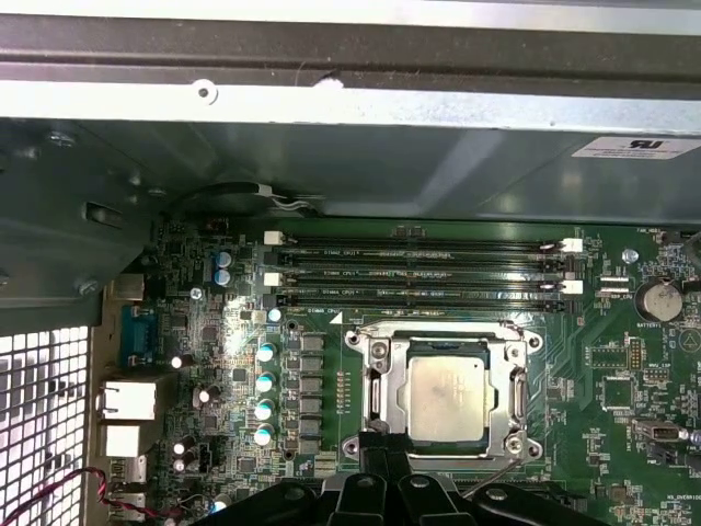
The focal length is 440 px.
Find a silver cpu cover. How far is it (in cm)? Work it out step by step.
Pixel: (444, 382)
Endpoints: (364, 395), (526, 395)
Size in pixels = 526 - 364 = 162 px
Actual size ≈ 8.2 cm
Depth = focal length × actual size / size in pixels = 440 × 8.2 / 162 = 22.3 cm
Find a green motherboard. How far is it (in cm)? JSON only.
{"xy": [261, 300], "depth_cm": 22.5}
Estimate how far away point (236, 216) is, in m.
0.227
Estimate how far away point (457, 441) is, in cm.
21.6
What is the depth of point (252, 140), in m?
0.132
